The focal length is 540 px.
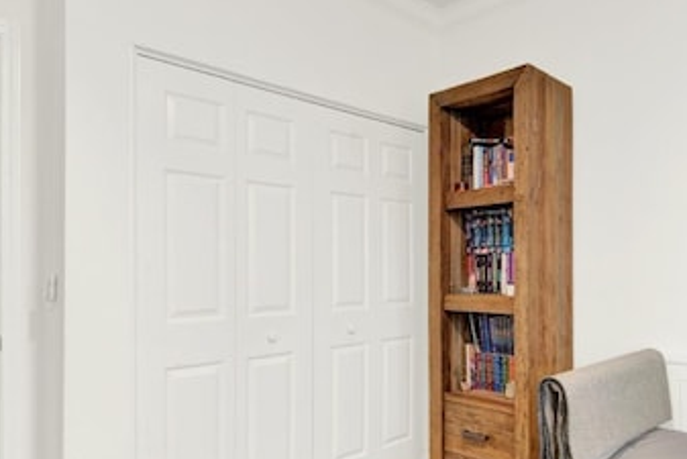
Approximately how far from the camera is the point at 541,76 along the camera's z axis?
236cm

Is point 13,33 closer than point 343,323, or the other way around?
point 13,33

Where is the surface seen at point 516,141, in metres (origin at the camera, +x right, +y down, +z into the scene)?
(0.79, -0.39, 2.38)

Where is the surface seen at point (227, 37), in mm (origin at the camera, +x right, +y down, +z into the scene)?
(-460, -797, 2459)

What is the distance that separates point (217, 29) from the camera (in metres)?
2.43

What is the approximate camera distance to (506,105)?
2740mm

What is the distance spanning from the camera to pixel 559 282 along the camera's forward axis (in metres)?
2.40

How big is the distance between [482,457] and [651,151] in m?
1.60

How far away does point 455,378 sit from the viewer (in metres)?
2.72

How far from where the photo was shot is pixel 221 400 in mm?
2356

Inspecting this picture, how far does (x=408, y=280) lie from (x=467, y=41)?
56.2 inches

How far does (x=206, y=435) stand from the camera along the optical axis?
7.58ft

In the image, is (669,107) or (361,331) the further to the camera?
(361,331)

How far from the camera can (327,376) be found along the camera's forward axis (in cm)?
271

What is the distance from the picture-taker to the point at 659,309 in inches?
86.0

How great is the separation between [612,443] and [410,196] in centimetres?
176

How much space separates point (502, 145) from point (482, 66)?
0.63m

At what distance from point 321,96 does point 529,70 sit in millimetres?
997

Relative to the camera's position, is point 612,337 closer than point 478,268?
Yes

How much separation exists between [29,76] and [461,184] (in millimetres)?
1855

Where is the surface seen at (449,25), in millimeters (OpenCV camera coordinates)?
(658, -1209, 3276)
